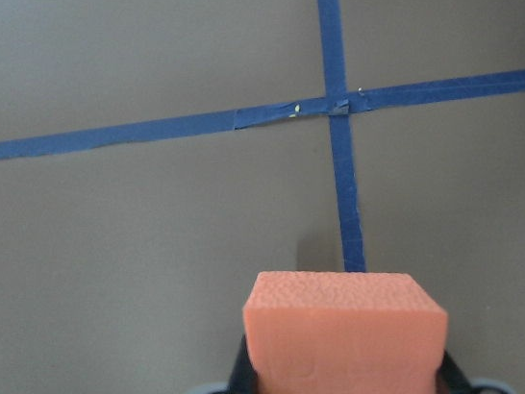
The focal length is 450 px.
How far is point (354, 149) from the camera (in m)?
0.21
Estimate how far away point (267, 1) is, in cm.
21.0
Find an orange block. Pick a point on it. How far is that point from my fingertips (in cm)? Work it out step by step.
Where the fingertips would meet: at (338, 356), depth ≈ 16.0 cm
Orange block: at (346, 345), depth ≈ 11.9 cm
Forward = object depth - fingertip depth = 11.9 - 16.0 = -4.1 cm
Right of the fingertips ≈ -0.1 cm
Down from the fingertips ≈ -1.8 cm
Distance = √(forward² + right² + down²) = √((-4.1)² + (-0.1)² + (-1.8)²) = 4.5 cm
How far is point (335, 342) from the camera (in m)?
0.12
